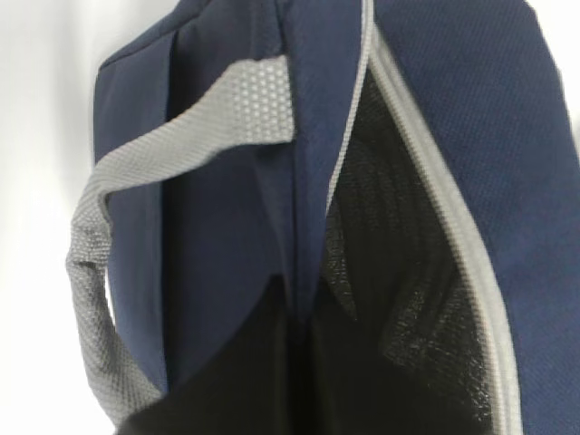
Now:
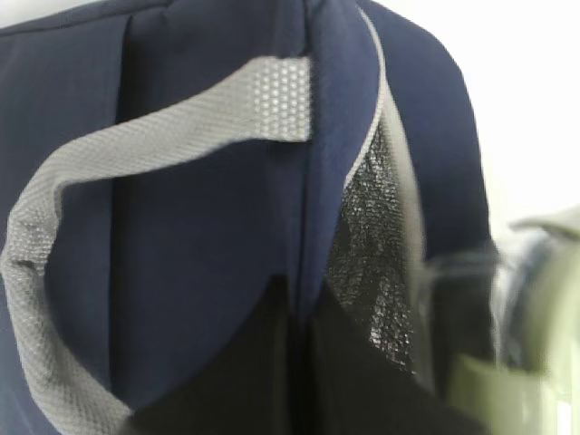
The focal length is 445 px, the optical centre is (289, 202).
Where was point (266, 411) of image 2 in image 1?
on the gripper
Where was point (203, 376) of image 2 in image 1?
on the gripper
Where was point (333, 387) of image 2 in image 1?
on the gripper
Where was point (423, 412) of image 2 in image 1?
on the gripper
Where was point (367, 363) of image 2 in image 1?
on the gripper
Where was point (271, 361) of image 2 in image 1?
on the gripper
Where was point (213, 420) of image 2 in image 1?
on the gripper
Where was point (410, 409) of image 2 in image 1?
on the gripper
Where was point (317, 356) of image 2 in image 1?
on the gripper
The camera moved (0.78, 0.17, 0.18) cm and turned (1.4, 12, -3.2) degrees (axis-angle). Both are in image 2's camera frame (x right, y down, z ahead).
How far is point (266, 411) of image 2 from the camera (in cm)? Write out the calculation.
Same point in image 1: it moves with the camera, so can't triangulate
Estimated depth: about 6.0 cm
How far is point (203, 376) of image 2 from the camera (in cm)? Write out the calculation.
Same point in image 1: it moves with the camera, so can't triangulate
Estimated depth: about 7.2 cm
